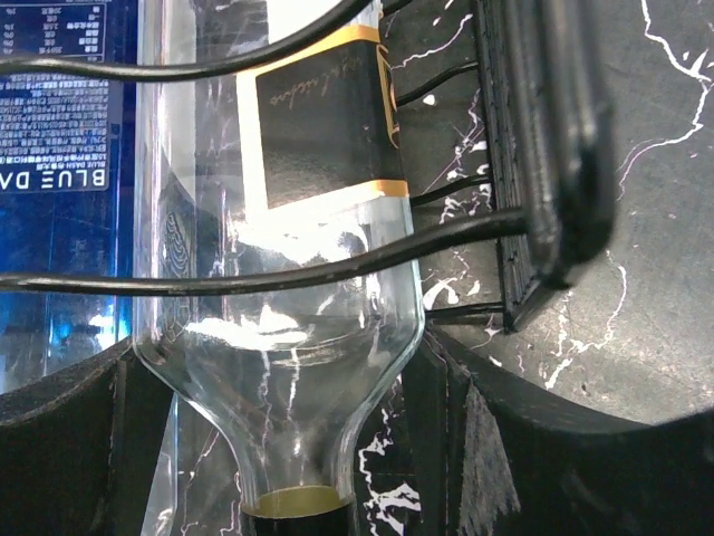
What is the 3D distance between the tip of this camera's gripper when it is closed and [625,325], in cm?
10.9

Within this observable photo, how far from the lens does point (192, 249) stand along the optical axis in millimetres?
98

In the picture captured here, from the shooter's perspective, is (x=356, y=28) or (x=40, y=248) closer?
(x=356, y=28)

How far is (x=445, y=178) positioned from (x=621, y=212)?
60 mm

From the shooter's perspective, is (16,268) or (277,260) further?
(16,268)

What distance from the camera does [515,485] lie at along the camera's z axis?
7.0cm

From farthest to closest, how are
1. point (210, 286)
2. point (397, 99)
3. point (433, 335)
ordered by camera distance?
point (397, 99), point (433, 335), point (210, 286)

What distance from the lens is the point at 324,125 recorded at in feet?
0.332

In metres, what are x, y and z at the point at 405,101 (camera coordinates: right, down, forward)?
(0.019, -0.066, 0.194)

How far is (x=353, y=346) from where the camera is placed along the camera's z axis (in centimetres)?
9.5

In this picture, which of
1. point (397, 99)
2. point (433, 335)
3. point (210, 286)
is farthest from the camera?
point (397, 99)

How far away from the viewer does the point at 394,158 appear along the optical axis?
0.105 meters

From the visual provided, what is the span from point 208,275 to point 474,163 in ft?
0.398

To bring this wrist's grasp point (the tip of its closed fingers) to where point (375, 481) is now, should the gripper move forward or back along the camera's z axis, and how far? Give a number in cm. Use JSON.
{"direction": "forward", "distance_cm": 2.5}

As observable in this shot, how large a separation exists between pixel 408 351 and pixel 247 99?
6.4cm

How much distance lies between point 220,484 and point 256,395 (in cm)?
11.4

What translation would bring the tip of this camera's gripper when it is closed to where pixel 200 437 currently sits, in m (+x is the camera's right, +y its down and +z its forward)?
(-0.044, 0.050, 0.043)

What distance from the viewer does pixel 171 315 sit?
9.4 centimetres

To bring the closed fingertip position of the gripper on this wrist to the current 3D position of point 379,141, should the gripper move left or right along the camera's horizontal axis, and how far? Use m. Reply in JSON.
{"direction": "right", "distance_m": 0.025}

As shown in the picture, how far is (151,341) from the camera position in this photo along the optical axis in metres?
0.097

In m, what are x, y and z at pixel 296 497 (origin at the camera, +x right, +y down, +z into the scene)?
(-0.013, 0.048, 0.099)

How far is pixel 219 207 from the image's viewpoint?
99 mm

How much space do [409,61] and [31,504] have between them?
0.188m

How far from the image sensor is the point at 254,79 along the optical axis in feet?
0.337

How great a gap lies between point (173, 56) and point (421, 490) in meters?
0.124

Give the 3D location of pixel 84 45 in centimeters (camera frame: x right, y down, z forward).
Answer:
(-8.6, -7.0, 14.5)

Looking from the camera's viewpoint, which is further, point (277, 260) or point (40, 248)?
point (40, 248)
